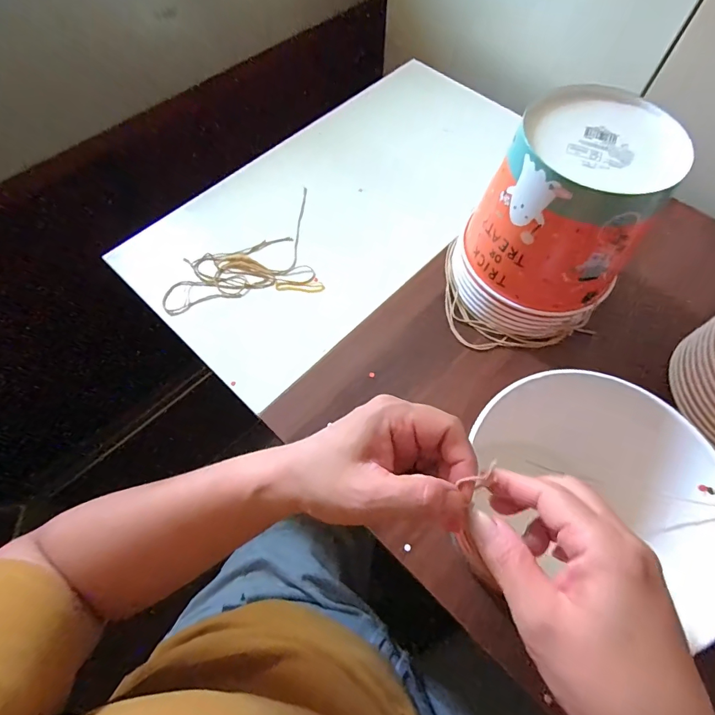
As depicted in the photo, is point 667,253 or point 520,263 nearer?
point 520,263

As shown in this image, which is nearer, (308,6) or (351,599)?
(351,599)

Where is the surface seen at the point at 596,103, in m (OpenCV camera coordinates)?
(0.206, -0.219, 0.356)

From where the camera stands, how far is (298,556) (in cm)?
51.5

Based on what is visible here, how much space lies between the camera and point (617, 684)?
156mm

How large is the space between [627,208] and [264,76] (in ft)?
2.649

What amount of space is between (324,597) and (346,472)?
348 mm

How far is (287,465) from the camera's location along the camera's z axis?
0.240 meters

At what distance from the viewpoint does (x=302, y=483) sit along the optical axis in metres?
0.226

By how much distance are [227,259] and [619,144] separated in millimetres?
398

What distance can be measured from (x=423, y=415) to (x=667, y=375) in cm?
35.2

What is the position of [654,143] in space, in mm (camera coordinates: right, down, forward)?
(238, -172, 332)

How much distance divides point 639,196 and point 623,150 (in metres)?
0.054

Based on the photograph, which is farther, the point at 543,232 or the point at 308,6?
the point at 308,6

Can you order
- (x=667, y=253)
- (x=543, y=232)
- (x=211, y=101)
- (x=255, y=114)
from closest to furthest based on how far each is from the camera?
1. (x=543, y=232)
2. (x=667, y=253)
3. (x=211, y=101)
4. (x=255, y=114)

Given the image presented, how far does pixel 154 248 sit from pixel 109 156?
25.8 centimetres

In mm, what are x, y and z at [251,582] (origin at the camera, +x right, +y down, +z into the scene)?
(-127, 270, 495)

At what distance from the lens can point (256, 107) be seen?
868 mm

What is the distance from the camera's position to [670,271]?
50.1 centimetres

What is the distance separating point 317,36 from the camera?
85.4cm

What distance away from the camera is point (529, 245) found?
358 mm

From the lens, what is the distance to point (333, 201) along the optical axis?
0.533 meters

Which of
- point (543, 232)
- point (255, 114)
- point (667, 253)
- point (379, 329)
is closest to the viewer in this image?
point (543, 232)
